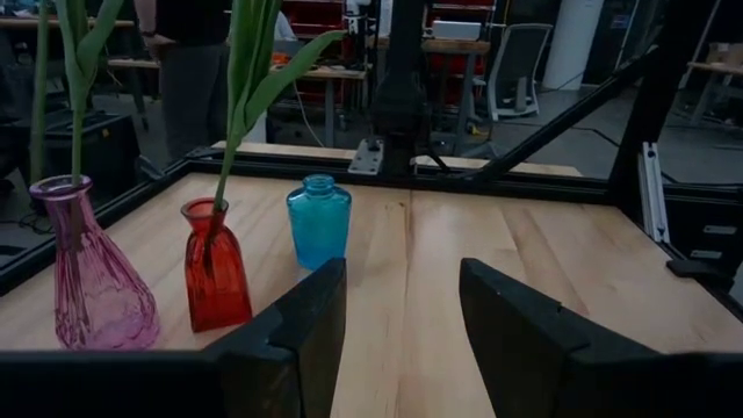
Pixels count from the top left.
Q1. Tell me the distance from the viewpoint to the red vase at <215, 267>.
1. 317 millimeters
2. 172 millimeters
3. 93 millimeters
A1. 1

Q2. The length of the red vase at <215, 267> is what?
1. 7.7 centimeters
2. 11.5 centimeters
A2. 2

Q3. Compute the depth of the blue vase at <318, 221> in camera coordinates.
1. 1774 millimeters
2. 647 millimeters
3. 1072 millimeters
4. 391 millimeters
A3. 4

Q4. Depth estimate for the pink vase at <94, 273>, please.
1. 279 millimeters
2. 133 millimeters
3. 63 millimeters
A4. 1

